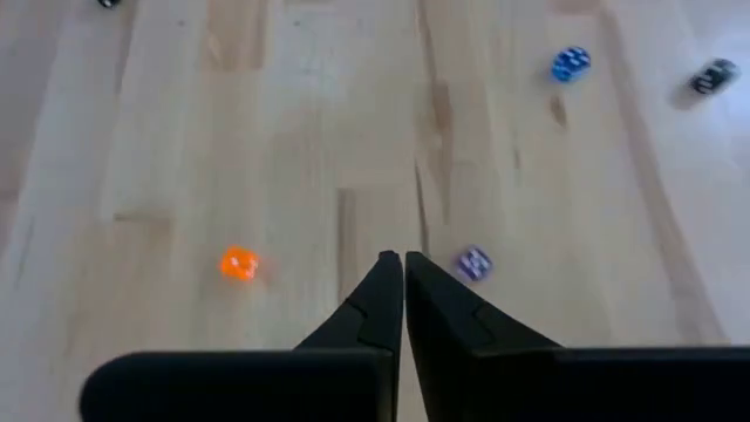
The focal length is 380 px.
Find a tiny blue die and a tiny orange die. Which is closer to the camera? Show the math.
Tiny blue die: at (572, 62), depth: about 21.3 cm
Tiny orange die: at (238, 264), depth: about 18.4 cm
Depths: 18.4 < 21.3
Closer to the camera: tiny orange die
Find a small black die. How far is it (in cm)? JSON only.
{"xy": [713, 76], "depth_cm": 20.8}
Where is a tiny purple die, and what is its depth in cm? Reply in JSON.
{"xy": [474, 263], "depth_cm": 19.1}
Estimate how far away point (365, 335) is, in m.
0.062
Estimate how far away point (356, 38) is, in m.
0.236
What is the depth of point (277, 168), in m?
0.211
